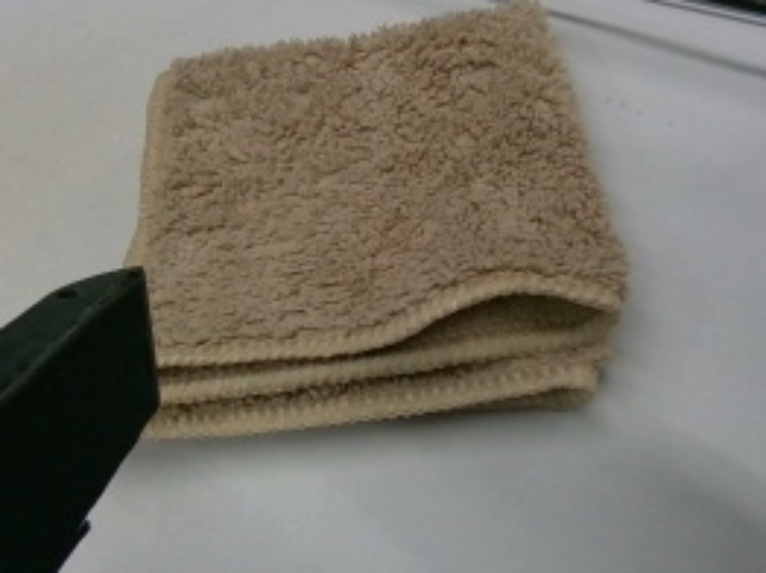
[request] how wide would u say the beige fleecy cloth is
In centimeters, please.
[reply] 12.0
